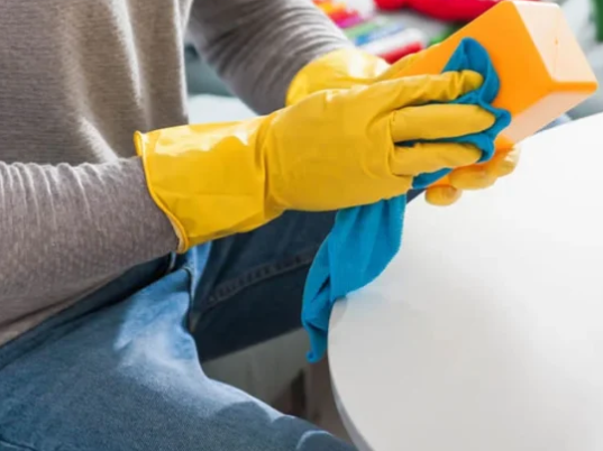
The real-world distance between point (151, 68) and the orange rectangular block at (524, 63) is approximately 41 cm.
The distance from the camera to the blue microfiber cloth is 142 cm.
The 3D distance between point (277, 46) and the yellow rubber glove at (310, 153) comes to 33 cm.
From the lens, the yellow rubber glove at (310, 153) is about 140 cm away.
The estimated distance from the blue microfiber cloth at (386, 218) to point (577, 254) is 14 cm.
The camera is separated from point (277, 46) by 171 cm.
